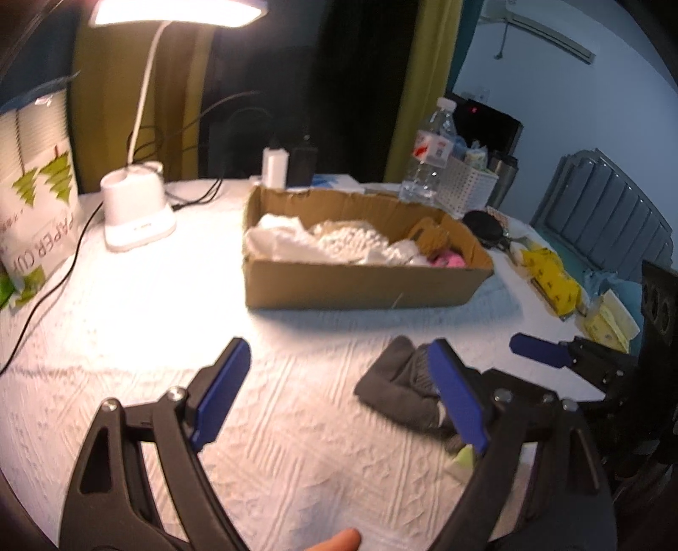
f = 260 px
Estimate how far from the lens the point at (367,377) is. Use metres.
0.19 metres
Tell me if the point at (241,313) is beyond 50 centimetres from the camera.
No
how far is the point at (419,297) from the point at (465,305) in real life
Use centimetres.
9 centimetres
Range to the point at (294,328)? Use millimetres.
223 millimetres
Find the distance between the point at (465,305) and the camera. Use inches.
12 inches
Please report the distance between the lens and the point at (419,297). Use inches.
10 inches
